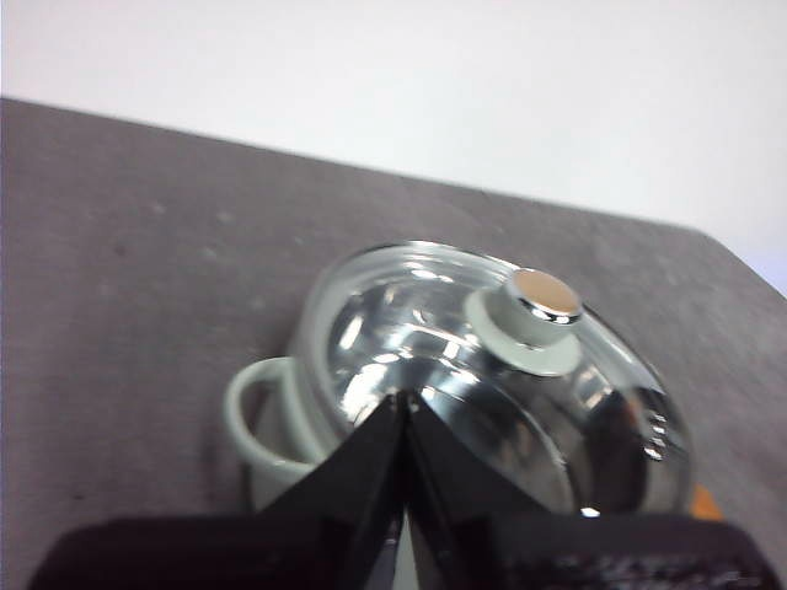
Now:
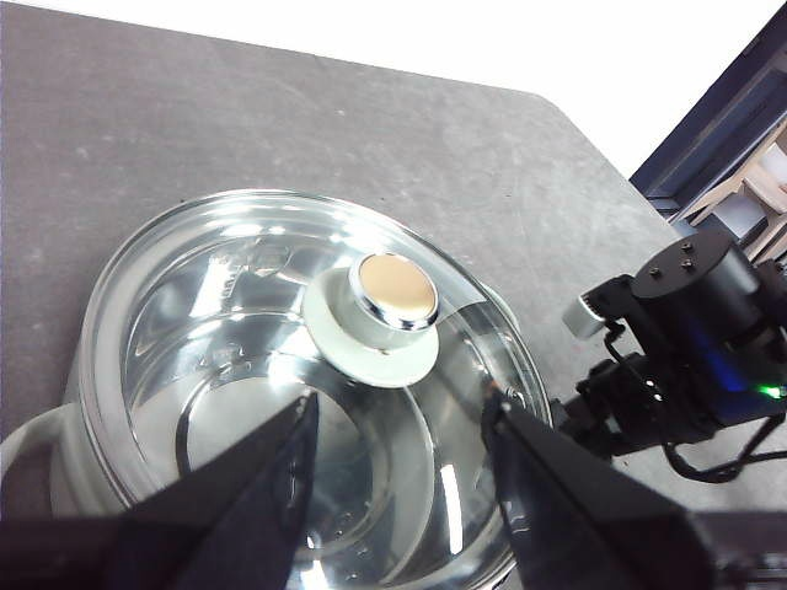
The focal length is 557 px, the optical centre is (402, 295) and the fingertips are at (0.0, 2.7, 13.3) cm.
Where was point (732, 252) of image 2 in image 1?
out of view
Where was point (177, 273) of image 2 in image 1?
[372, 299]
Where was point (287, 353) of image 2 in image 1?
[439, 390]
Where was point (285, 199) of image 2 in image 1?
[454, 255]
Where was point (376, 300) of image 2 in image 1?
[528, 299]
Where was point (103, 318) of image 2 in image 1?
[320, 306]
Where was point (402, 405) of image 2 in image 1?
[532, 434]
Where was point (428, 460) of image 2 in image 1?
[560, 477]
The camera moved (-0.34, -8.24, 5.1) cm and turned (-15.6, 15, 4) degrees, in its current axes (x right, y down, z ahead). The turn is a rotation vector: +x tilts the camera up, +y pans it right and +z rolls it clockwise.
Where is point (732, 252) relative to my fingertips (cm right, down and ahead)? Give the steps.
Same point in image 1: out of view, so can't triangulate
Depth ≈ 31.4 cm
Right of the camera ≈ 18.4 cm
Down from the camera ≈ -2.4 cm
From the fingertips = (right, down, depth) − fingertips = (18.4, -2.4, 31.4) − (0.0, 2.7, 13.3) = (18.4, -5.1, 18.1) cm
Between the fingers? no
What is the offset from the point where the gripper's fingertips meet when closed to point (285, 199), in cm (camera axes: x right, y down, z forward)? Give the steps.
Same point in image 1: (454, 255)
Lens distortion: small
Corrected for the turn = (454, 255) rotated by (15.6, -15, -4) degrees = (296, 95)
Parallax in y = 95 − 199 = -104 px
Pixels from centre = 95 − 295 = -200 px
Depth = (focal length × move down − pixels from centre × move ahead) ÷ parallax = (557 × (-8.24) − (-200) × 5.1) ÷ (-104) = (-4589.68 − (-1020)) ÷ (-104) = -3569.68 ÷ (-104) = 34.3 cm
Right of the camera = (x − centre x) × depth ÷ focal length = (285 − 402) × 34.3 ÷ 557 = -7.2 cm
Down from the camera = (y − centre y) × depth ÷ focal length = (199 − 295) × 34.3 ÷ 557 = -5.9 cm
From the fingertips = (right, down, depth) − fingertips = (-7.2, -5.9, 34.3) − (0.0, 2.7, 13.3) = (-7.2, -8.6, 21.0) cm
Between the fingers? no
